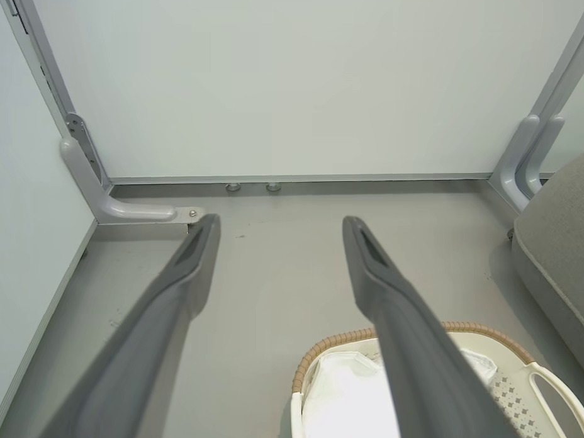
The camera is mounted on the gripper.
Kindly provide the distance between the point at (506, 68) and the point at (420, 116). Answer in meters. Round it. Tell me briefly.
Answer:
The estimated distance from the point at (420, 116) to the point at (506, 68) is 0.19m.
Is the camera more than 0.9m away from the point at (508, 32)? Yes or no?
Answer:
No
Give me the difference in range between the point at (221, 72) and the point at (56, 131), the first being farther. Answer in meters. Round it. Tell me briefly.
Answer:
Compared with the point at (56, 131), the point at (221, 72) is farther from the lens by 0.09m.
distance camera the point at (420, 116)
Answer in meters. Round it. Tell me briefly.
Answer:
In this image, the depth of the point at (420, 116) is roughly 0.71m.
distance camera the point at (108, 126)
Answer in meters. Round it. Tell me briefly.
Answer:
The distance between the lens and the point at (108, 126) is 0.66m.
Is the separation between the point at (506, 68) and the camera under 0.33m? Yes or no?
Answer:
No
So how far away from us is the point at (128, 65) in this picture in meters? Round it. Tell me briefly.
Answer:
Relative to the camera, the point at (128, 65) sits at a depth of 0.58m.
